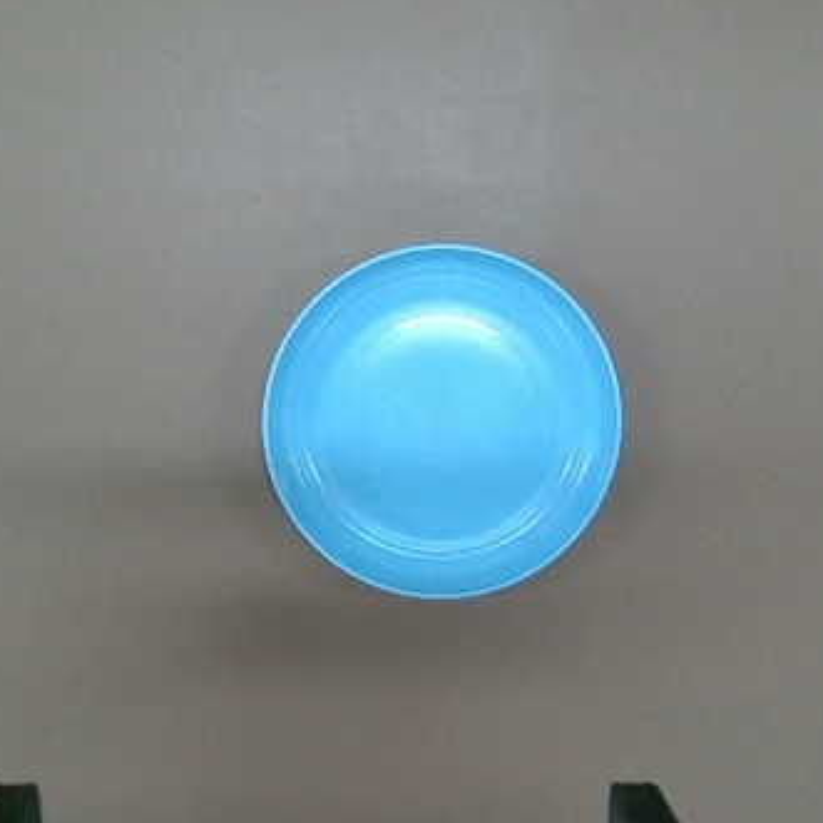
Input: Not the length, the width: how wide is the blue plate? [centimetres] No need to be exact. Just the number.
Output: 20
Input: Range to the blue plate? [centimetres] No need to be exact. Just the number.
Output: 55
